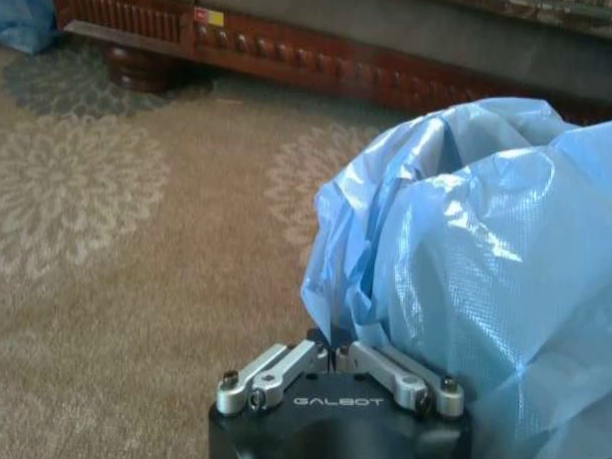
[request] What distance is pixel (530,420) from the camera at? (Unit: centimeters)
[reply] 11.2 centimeters
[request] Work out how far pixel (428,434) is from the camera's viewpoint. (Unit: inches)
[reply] 4.5 inches
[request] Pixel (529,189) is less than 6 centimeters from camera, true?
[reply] No
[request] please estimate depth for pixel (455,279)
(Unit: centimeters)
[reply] 13.1 centimeters
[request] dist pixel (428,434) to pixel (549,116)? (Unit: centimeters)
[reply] 19.9 centimeters
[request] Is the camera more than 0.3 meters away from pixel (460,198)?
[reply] No
